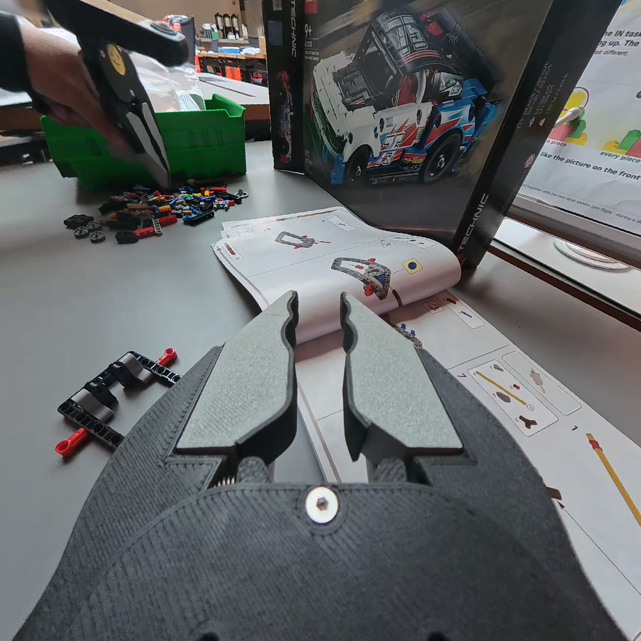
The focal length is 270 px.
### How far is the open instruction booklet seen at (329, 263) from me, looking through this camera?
254 mm

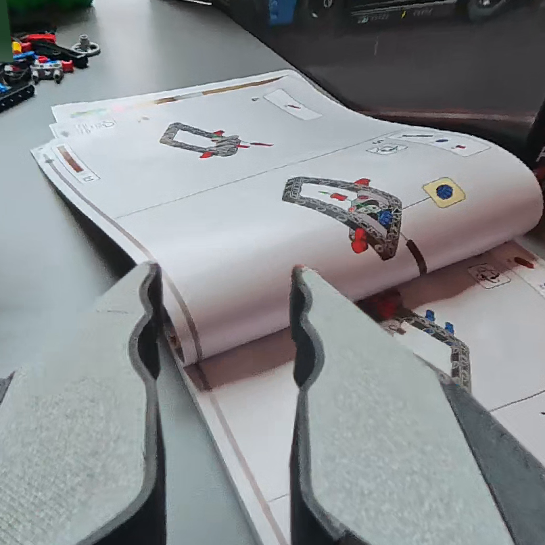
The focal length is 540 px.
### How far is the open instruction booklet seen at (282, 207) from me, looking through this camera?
241 mm

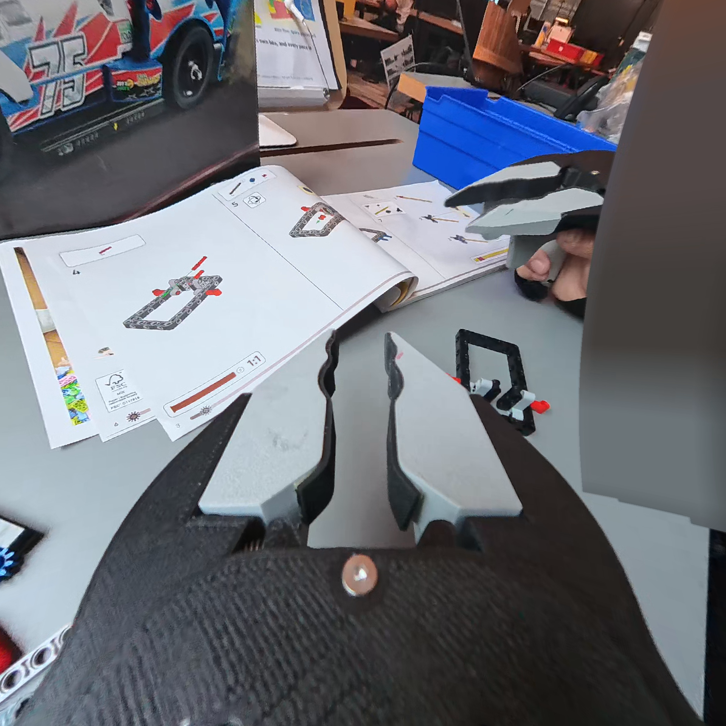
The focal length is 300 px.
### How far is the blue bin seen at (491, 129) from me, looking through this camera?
421 mm

